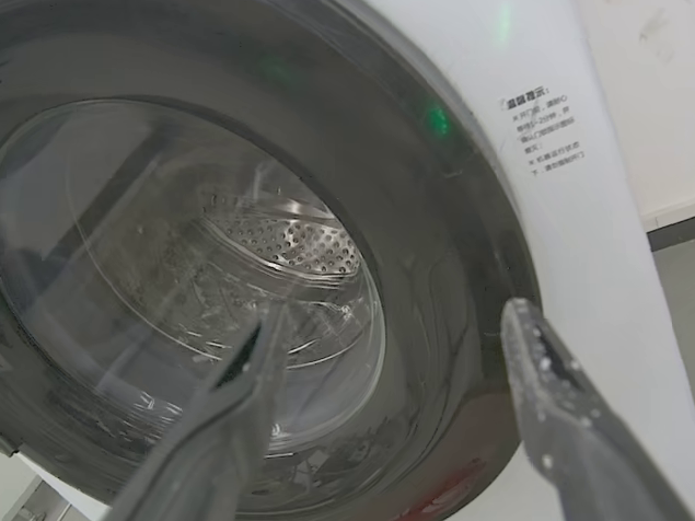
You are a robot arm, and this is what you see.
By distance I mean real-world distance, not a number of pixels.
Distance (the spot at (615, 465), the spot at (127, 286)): 46 cm
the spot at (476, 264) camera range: 28 cm
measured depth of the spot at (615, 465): 7 cm
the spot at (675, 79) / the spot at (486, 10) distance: 68 cm
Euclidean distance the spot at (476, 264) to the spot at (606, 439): 21 cm
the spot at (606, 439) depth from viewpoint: 7 cm
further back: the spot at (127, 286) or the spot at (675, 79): the spot at (675, 79)
